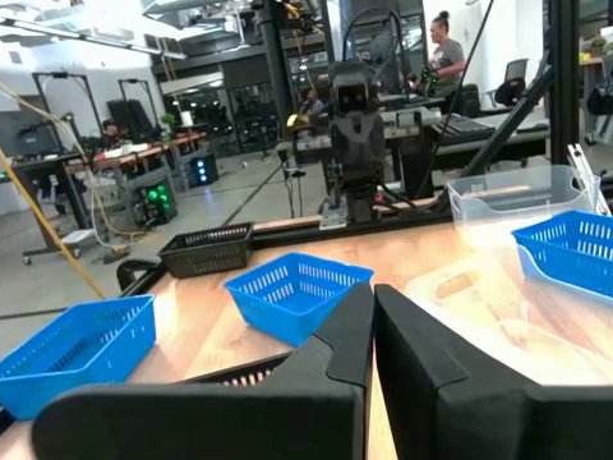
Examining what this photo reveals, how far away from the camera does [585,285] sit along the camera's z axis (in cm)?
41.4

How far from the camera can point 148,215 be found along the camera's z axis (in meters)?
4.533

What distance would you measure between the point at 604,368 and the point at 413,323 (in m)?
0.345

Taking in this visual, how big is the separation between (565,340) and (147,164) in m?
5.119

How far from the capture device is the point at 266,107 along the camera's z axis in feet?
15.330

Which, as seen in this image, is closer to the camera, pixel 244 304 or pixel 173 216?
pixel 244 304

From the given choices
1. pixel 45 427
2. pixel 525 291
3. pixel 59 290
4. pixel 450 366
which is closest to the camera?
pixel 45 427

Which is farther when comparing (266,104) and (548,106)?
(266,104)

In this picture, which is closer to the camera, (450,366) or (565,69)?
(450,366)

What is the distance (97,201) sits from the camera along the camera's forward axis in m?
4.394

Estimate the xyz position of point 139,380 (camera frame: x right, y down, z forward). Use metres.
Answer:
(-0.177, 0.160, 0.448)

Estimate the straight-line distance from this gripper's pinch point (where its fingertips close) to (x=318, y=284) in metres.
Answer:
0.426

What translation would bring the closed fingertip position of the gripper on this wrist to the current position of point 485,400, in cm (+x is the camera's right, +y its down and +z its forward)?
(0.2, -0.3, -6.7)

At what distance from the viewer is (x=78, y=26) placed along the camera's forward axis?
14.376 feet

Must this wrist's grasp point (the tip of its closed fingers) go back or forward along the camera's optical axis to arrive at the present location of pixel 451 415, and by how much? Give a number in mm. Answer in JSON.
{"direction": "back", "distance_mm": 58}

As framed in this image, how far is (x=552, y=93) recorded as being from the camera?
2.056ft

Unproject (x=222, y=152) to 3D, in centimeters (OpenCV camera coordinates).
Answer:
(-96.4, -89.7, 488.5)

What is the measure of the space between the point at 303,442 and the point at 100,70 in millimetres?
5494

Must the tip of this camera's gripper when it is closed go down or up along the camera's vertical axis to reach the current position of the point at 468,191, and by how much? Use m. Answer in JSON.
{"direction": "up", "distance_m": 0.090}

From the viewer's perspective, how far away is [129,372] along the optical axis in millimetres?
455

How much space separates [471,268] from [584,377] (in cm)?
23.6

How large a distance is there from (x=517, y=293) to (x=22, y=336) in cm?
291.1

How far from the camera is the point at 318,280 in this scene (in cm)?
53.0

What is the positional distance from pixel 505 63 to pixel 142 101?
398.6 centimetres

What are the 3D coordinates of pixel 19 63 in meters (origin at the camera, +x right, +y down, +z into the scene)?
(-2.853, -1.663, 4.285)

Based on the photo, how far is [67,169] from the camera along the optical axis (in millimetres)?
4120

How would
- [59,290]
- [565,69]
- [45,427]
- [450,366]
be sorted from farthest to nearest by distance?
[59,290]
[565,69]
[450,366]
[45,427]
